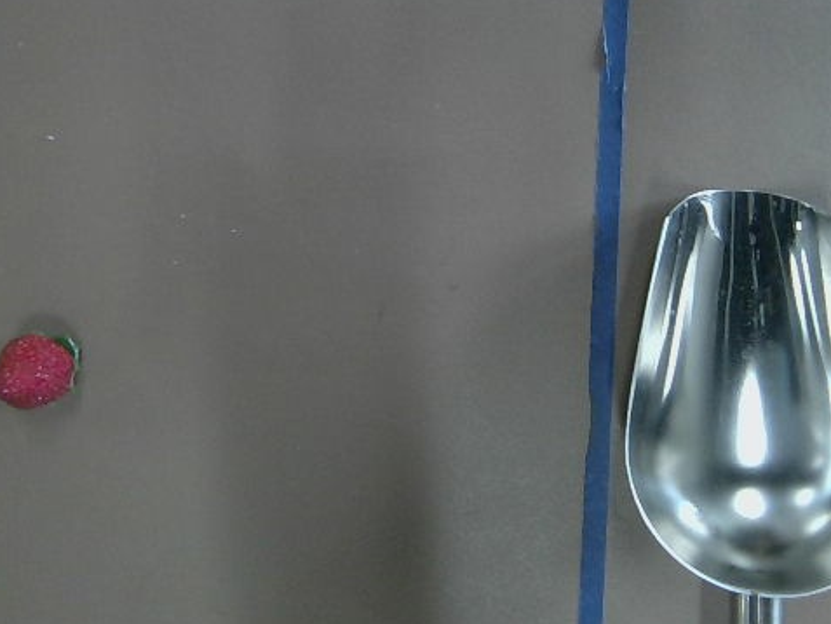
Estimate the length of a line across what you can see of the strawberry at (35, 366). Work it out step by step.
Real span ≈ 3.0 cm
Opposite edges: (30, 408), (39, 335)
Span in the image = √((39 - 30)² + (408 - 335)²) = 74 px
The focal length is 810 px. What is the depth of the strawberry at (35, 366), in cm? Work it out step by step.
Distance = focal length · real span / span in the image = 810 · 3.0 / 74 = 32.8 cm
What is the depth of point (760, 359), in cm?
31.2
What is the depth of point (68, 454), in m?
0.360
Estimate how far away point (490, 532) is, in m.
0.345
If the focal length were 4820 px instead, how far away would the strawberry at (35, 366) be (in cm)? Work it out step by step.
Distance = focal length · real span / span in the image = 4820 · 3.0 / 74 = 195.4 cm
